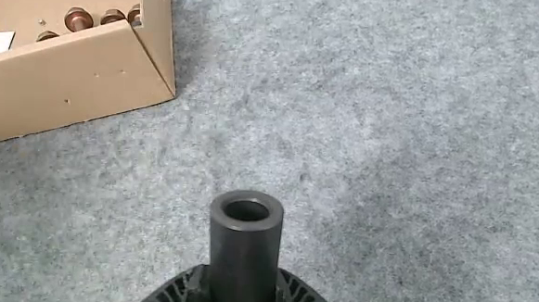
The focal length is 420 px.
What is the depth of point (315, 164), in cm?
25.3
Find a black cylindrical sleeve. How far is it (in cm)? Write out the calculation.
Pixel: (247, 238)
Edge pixels: (210, 260), (277, 260)
Span in pixels = 277 − 210 = 67 px
Real span ≈ 1.9 cm
Distance = focal length × real span ÷ span in pixels = 420 × 1.9 ÷ 67 = 11.9 cm
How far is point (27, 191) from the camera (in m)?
0.284
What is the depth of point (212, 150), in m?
0.270
